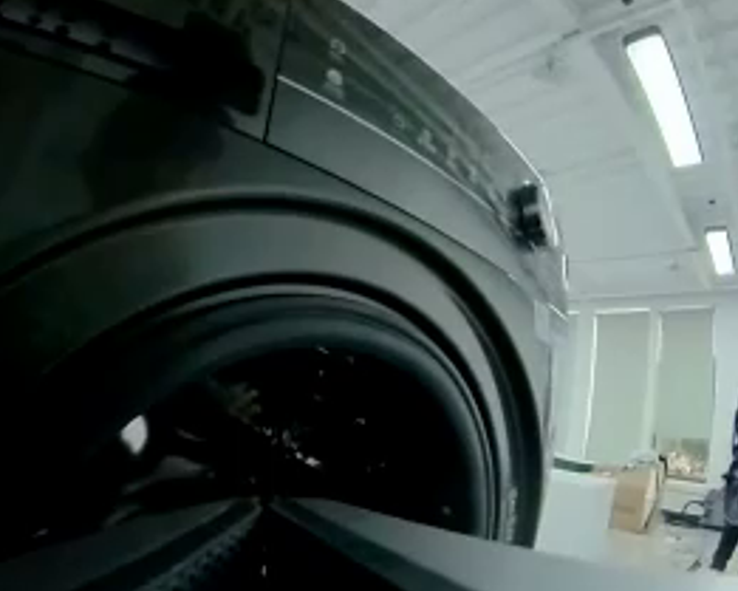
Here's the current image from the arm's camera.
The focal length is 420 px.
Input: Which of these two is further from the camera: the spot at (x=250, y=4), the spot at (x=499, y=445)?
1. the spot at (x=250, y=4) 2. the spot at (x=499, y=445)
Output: 2.
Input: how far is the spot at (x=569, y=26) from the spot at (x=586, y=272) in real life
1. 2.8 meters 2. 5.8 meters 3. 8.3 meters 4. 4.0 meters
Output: 4.
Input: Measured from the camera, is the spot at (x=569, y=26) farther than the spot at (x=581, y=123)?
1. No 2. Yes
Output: 1.
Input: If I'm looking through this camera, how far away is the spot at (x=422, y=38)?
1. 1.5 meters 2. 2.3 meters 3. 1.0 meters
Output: 2.
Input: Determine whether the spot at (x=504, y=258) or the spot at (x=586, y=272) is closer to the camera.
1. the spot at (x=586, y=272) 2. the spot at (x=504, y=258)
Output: 2.
